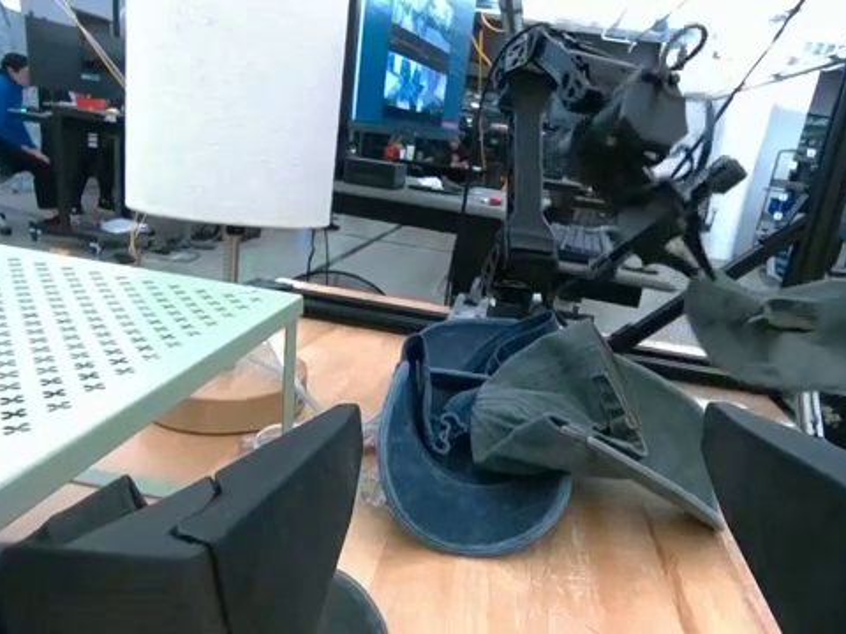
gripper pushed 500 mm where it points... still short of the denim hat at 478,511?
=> No.
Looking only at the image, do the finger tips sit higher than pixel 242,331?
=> No.
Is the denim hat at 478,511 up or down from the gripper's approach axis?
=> Down.
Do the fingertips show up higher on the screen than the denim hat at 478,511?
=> Yes.
